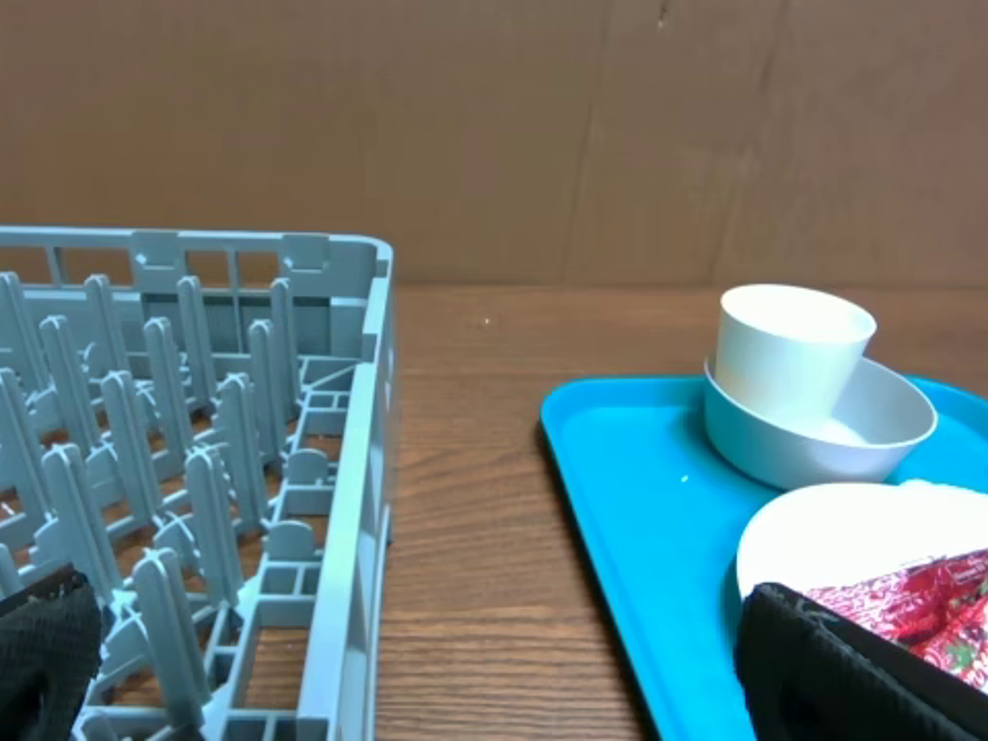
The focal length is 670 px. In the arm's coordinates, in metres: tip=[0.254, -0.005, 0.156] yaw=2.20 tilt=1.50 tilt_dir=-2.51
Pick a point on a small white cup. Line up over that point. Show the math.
Small white cup: at (793, 332)
Where the gripper would land: below the picture
Error right in the picture ≈ 0.209 m
Error up in the picture ≈ 0.265 m
Picture right, in the arm's axes = (cos(yaw), sin(yaw)) = (cos(2.20), sin(2.20)) = (-0.589, 0.808)
Picture up, in the arm's axes = (-sin(yaw), cos(yaw)) = (-0.808, -0.589)
Move = error right × picture right + error up × picture up = 0.209 × (-0.589, 0.808) + 0.265 × (-0.808, -0.589) = (-0.337, 0.013) m
Goal = tip + move = (0.254, -0.005) + (-0.337, 0.013) = (-0.083, 0.008) m
Length of the move = √((-0.337)² + 0.013²) = 0.337 m
Lined up already (within 0.02 m)? 0.337 ≥ 0.02, so no
